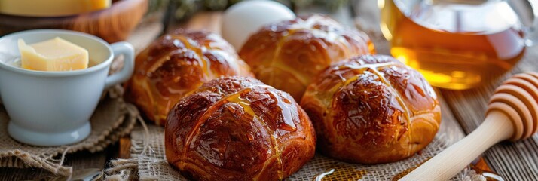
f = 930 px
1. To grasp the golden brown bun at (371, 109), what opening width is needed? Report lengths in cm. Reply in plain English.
About 8.3 centimetres, judging by the image.
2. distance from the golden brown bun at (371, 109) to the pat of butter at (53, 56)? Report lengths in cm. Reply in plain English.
I get 19.2 centimetres.
